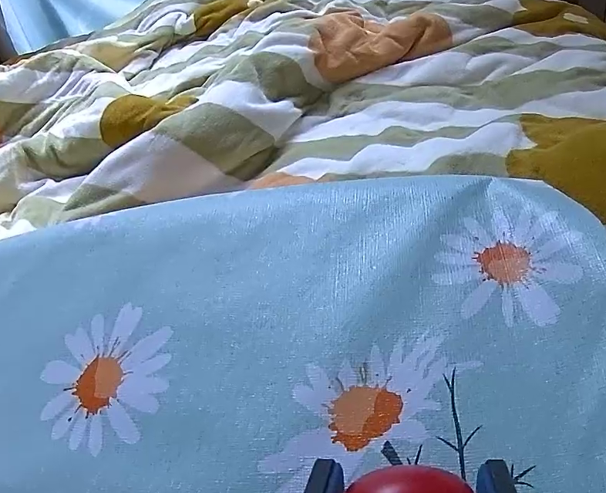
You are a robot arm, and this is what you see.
estimated depth of the point at x=446, y=13: 0.69 m
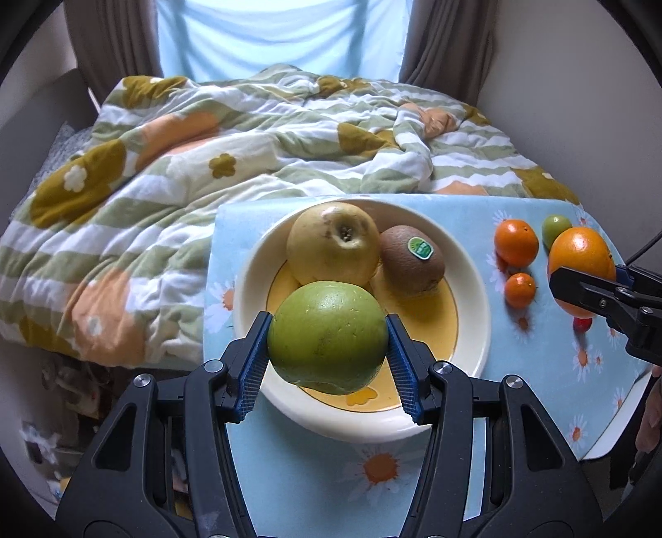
estimated depth of the point at x=311, y=311: 0.09 m
